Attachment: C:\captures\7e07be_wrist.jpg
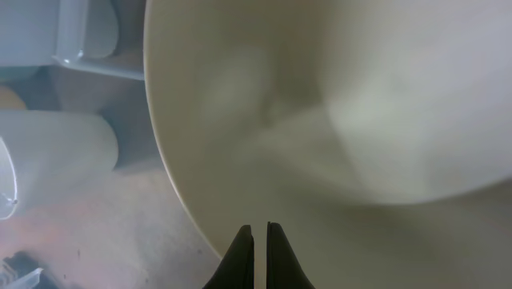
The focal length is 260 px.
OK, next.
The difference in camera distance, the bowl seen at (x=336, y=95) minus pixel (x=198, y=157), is 2 cm.
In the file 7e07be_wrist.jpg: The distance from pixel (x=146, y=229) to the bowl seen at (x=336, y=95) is 21 cm.
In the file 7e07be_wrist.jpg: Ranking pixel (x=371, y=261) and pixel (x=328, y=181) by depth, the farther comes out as pixel (x=328, y=181).
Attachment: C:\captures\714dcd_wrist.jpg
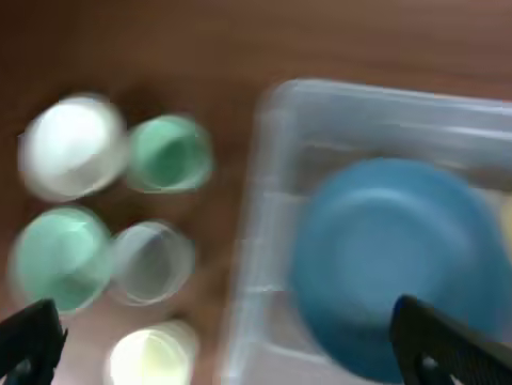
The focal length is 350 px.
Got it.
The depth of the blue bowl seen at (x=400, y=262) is 37 cm.
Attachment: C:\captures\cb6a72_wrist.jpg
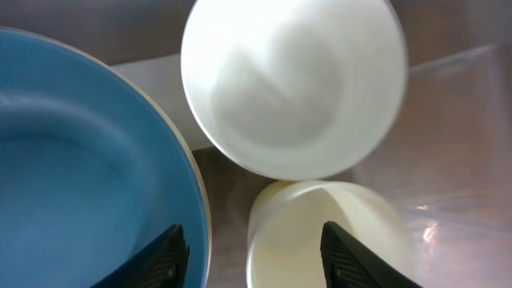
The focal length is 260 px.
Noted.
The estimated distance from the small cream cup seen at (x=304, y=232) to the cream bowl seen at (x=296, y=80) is 11 cm.
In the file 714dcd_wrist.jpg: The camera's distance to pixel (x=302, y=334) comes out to 40 cm.
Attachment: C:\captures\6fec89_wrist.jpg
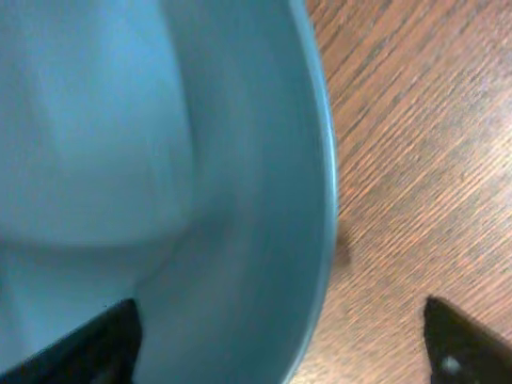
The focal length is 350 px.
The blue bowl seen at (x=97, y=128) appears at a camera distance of 12 cm.
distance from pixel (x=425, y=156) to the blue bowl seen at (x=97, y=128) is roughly 11 cm
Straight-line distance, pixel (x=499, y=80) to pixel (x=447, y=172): 3 cm.
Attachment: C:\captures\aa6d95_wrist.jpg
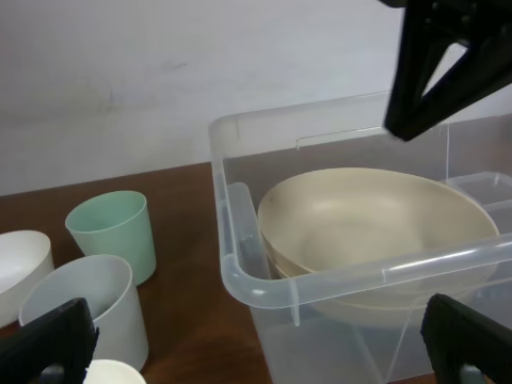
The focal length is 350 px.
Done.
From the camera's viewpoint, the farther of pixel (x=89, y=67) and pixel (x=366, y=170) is pixel (x=89, y=67).
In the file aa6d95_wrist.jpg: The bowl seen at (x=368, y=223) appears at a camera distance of 37 cm.
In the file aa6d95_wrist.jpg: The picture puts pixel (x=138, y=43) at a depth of 53 cm.
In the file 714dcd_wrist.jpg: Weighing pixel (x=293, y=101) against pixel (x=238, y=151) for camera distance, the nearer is pixel (x=293, y=101).
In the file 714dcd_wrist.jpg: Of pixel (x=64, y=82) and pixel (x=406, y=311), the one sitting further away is pixel (x=64, y=82).
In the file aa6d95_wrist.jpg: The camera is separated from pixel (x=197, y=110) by 58 cm.
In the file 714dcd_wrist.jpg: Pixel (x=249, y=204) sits 42 cm from the camera.
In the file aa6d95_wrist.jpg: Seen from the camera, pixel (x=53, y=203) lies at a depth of 55 cm.
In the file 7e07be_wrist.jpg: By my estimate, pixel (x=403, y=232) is 13 cm from the camera.
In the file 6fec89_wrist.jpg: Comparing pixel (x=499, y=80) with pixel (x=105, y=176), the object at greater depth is pixel (x=105, y=176).
